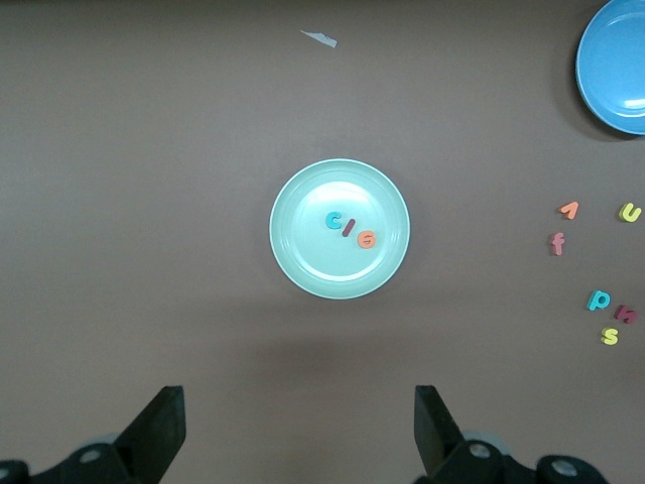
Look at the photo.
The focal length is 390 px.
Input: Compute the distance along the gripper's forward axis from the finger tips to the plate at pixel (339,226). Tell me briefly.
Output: Approximately 40.6 centimetres.
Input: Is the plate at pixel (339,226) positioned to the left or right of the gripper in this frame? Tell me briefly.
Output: Confirmed: right.
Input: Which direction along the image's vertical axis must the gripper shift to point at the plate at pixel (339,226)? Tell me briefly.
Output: Up in the wrist-cam view.
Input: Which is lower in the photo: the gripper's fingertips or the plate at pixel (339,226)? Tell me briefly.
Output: In the photo, the gripper's fingertips appear lower than the plate at pixel (339,226).
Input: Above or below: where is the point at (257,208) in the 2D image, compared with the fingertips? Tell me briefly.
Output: In the 2D image, the point at (257,208) is above the fingertips.
